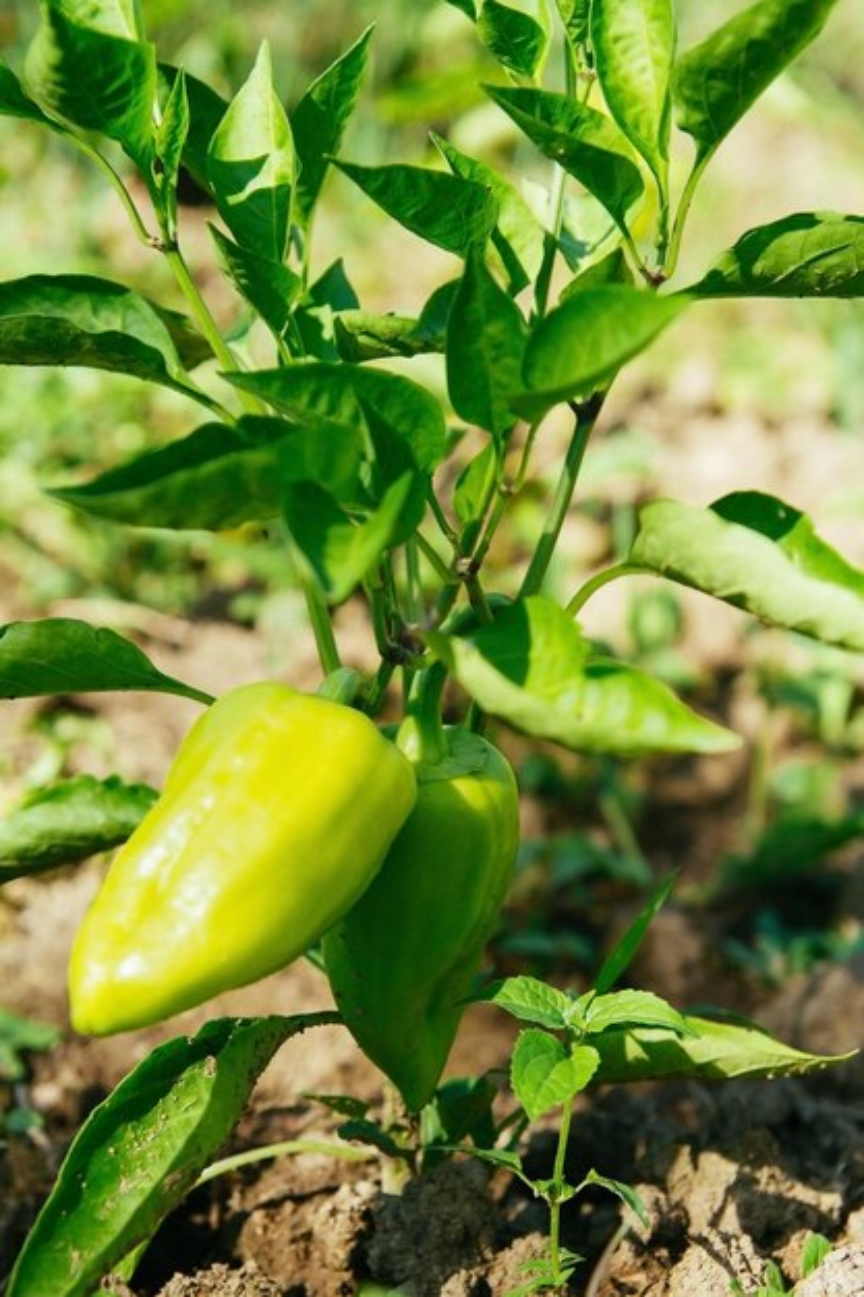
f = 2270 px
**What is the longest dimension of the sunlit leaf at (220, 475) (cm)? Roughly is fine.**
8 centimetres

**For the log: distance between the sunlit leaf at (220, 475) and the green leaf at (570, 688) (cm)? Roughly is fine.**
11 centimetres

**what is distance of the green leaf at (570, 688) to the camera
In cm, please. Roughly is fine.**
61 centimetres

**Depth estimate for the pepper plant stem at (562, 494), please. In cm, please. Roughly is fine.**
70 centimetres

